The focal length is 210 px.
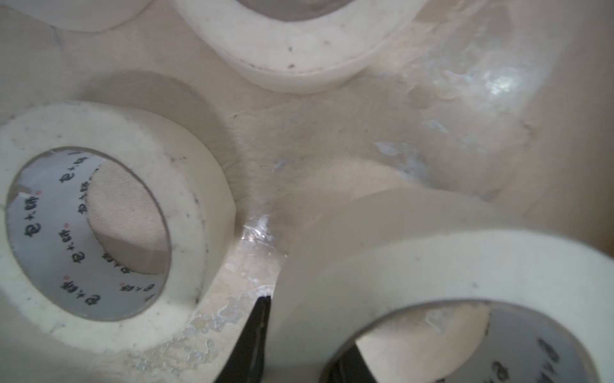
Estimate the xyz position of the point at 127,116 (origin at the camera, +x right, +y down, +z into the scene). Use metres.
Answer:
(-0.073, -0.028, 0.092)

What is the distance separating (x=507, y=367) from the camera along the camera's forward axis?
0.082 meters

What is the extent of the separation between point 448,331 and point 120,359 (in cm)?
22.1

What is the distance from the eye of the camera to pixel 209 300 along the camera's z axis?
0.457 feet

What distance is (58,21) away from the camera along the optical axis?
11.4 centimetres

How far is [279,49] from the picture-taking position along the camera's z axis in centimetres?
8.1

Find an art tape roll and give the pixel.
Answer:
(432, 258)

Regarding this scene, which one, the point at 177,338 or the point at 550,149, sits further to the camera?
the point at 177,338

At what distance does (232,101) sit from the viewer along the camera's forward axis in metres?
0.117

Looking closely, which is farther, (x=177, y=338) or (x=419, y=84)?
(x=177, y=338)

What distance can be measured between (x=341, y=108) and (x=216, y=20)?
6.7 centimetres

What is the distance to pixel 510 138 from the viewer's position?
114 millimetres

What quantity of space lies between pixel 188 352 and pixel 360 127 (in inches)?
6.99

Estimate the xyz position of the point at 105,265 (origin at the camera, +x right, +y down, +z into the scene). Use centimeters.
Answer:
(-12.0, 4.6, 13.4)

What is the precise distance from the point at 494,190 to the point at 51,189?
0.241 meters

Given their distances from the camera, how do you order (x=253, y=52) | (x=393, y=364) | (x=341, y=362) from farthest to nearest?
(x=393, y=364)
(x=253, y=52)
(x=341, y=362)

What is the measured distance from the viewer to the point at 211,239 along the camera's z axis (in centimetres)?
9.8

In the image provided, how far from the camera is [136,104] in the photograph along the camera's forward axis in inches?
4.74
